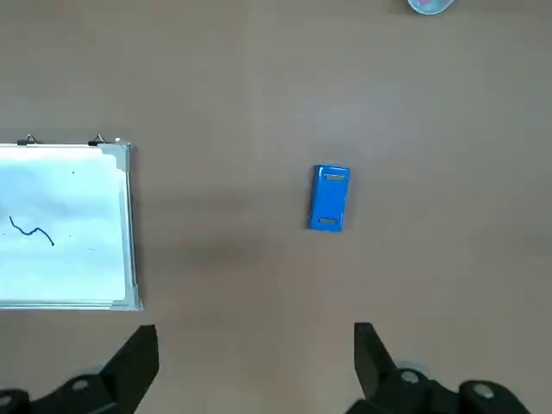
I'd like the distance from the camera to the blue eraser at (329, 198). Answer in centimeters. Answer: 54.6 cm.
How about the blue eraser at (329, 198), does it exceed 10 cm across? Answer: No.
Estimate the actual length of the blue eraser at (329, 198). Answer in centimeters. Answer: 10.8 cm.
